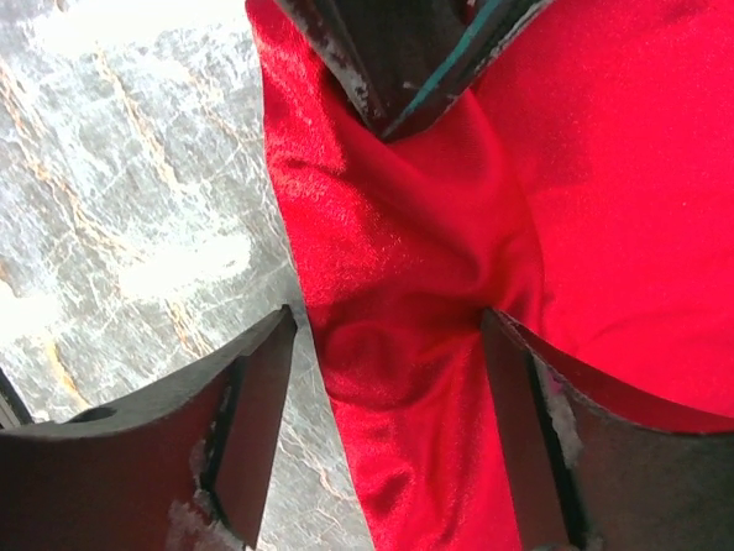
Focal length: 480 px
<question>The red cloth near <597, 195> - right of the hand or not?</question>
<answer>yes</answer>
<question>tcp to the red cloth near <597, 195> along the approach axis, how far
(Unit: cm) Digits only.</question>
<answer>2.7</answer>
